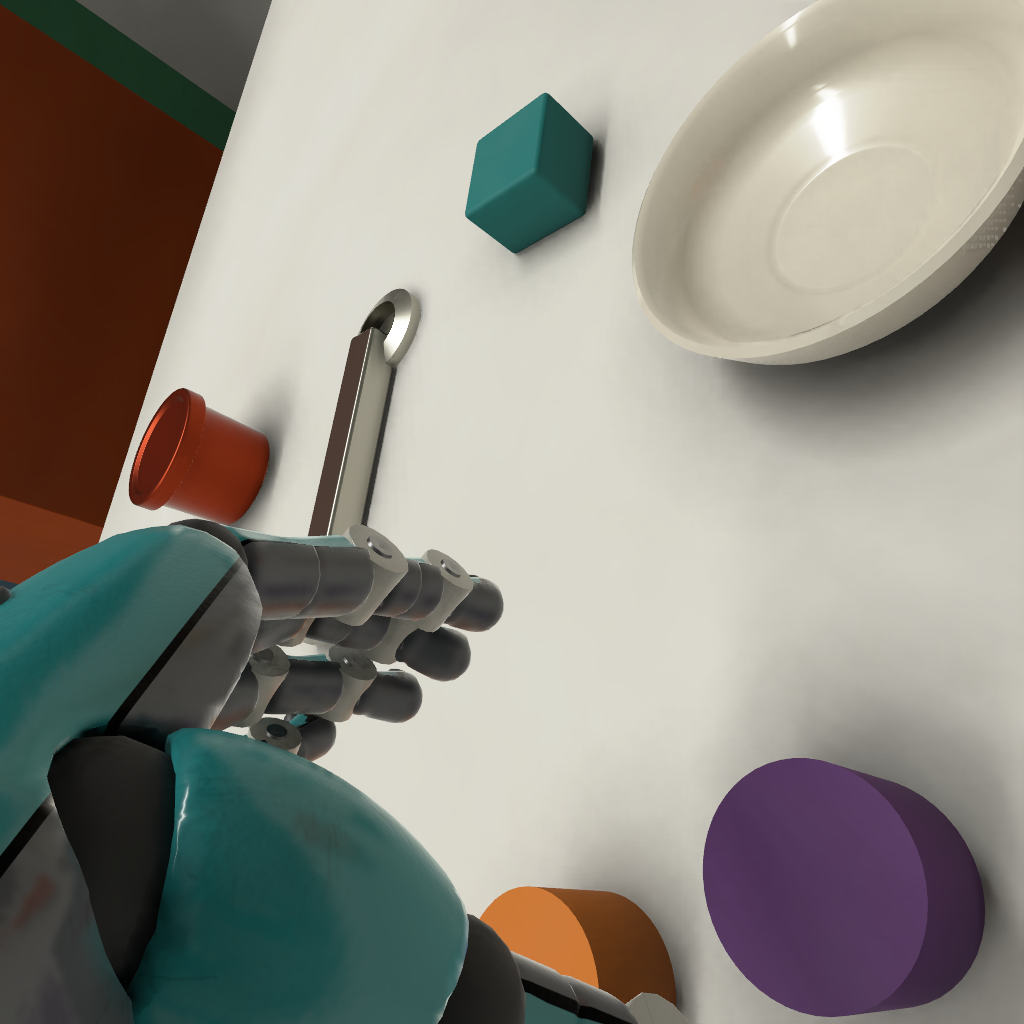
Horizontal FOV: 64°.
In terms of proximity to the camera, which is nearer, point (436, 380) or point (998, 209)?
point (998, 209)

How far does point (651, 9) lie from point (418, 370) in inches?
6.53

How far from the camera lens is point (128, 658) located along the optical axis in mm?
62

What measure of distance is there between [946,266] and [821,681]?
0.088m

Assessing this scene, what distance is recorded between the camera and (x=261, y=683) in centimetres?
11.9

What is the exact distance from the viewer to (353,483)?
335 millimetres

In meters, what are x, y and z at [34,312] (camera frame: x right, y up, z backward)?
(-0.575, 0.240, -0.977)

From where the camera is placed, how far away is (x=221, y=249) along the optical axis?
2.069ft

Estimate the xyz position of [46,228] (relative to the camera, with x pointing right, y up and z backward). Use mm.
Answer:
(-576, 351, -1004)

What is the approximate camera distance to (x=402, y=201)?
41.7 centimetres

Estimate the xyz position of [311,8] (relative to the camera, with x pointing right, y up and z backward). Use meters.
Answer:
(-0.169, 0.424, -0.684)

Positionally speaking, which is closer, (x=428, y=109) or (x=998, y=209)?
(x=998, y=209)

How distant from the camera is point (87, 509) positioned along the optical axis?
97.9cm

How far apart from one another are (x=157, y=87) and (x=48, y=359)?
1673 mm

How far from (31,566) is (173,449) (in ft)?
3.289

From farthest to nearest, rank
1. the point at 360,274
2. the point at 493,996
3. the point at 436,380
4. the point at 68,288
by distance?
the point at 68,288 > the point at 360,274 > the point at 436,380 > the point at 493,996

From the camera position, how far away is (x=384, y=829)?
0.061 meters

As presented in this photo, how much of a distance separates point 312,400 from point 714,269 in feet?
0.811

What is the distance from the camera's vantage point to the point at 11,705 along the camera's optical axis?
0.171ft

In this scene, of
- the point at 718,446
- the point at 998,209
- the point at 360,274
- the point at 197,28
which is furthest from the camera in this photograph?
the point at 197,28

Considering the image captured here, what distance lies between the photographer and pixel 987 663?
6.03 inches

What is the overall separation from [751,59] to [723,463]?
0.107 m
